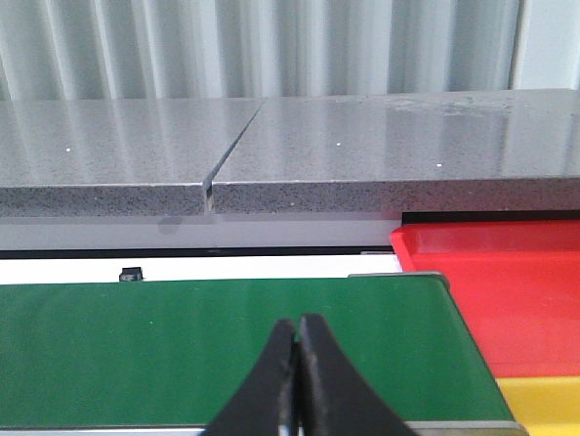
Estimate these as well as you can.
Q: What's the camera depth reading for the yellow tray seen at (x=562, y=411)? Give it in metres. Answer in JSON.
A: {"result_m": 0.315}
Q: Is the red tray seen at (x=529, y=281) left or right of the gripper, and by how much? Give it in metres. Answer in JSON. Count right as positive.
A: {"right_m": 0.233}
Q: Determine if the end effector, advanced 0.2 m along its pointing direction, would still be short of the red tray seen at (x=529, y=281). Answer in JSON.
A: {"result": true}
